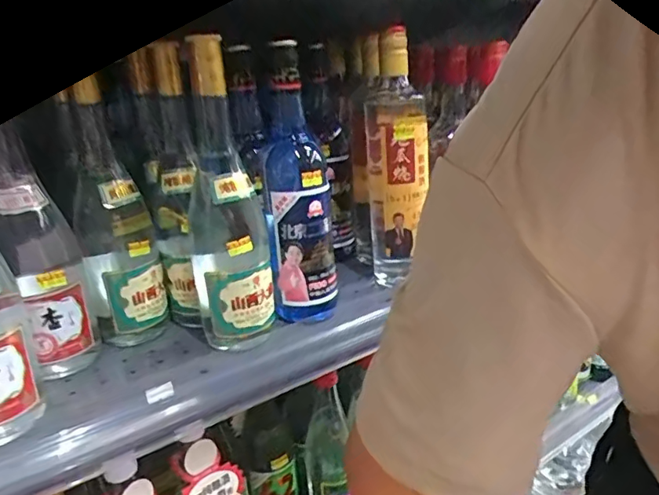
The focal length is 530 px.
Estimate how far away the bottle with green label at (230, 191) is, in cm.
47.7
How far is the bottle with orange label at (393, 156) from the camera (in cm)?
58.0
